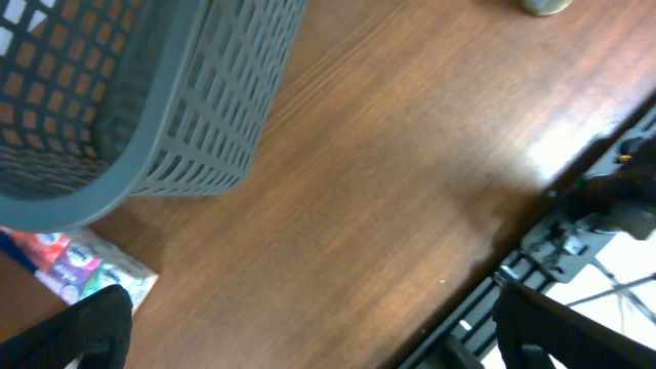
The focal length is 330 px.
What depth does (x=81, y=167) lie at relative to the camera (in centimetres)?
33.8

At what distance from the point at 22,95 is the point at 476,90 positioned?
1.773 ft

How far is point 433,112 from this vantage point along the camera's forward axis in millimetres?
447

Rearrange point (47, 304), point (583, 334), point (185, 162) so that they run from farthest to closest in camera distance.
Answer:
point (47, 304) → point (185, 162) → point (583, 334)

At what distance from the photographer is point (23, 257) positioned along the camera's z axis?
41.6 centimetres

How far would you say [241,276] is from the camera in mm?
443

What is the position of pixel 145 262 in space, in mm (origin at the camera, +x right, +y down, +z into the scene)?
(-255, 108, 459)

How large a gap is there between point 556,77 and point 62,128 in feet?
2.090

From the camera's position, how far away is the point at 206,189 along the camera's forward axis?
1.139 ft

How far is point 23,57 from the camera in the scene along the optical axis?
1.161ft

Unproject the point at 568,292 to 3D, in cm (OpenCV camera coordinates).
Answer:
(28.9, 13.0, 39.7)

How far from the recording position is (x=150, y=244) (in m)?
0.462

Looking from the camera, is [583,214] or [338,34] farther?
[338,34]

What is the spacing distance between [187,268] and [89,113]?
244 millimetres

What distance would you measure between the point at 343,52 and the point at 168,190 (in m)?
0.316

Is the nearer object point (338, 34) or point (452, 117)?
point (452, 117)

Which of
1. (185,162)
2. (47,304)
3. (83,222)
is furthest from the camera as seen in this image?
(47,304)

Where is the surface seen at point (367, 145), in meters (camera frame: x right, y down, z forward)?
(0.053, -0.054, 0.450)

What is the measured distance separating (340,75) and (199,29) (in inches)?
11.62

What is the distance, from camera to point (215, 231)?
1.493ft

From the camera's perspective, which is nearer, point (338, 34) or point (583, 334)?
point (583, 334)

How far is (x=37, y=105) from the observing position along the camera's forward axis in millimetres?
376

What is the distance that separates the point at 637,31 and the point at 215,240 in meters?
0.627
